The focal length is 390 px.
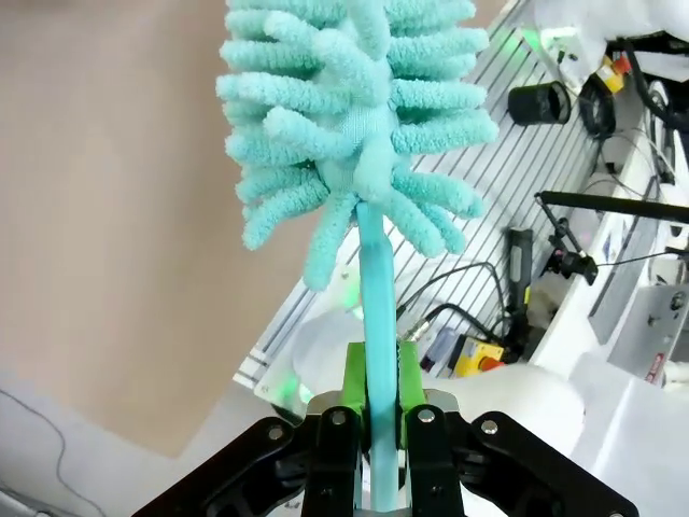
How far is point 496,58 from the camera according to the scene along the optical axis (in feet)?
2.094

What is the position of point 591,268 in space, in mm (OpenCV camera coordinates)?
(517, 9, 712)

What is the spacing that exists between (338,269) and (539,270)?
1.593 feet

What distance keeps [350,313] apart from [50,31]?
541 millimetres

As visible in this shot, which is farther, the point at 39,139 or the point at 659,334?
the point at 659,334

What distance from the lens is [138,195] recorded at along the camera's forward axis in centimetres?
32.9

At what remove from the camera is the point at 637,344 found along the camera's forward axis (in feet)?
2.494

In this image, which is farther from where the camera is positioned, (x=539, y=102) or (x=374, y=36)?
(x=539, y=102)

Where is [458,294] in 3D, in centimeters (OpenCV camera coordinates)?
(20.5, 5.5, 69.6)

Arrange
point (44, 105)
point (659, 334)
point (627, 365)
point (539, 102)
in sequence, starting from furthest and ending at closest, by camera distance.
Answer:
point (627, 365)
point (659, 334)
point (539, 102)
point (44, 105)

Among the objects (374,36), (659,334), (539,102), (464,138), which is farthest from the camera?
(659,334)

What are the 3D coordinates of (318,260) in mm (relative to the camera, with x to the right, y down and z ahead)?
(-9, -1, 126)

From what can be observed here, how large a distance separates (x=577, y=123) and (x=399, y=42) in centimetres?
89.7

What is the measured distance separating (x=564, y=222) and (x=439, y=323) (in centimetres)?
31.3

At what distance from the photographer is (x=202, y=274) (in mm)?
372

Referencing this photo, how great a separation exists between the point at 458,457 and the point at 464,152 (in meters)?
0.624

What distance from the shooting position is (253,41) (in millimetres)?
112

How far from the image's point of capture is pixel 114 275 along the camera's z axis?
33.3 centimetres

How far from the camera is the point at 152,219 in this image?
340 mm

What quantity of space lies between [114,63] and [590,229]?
89.3 centimetres

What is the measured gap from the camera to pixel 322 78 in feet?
0.365

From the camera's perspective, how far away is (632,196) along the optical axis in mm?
755
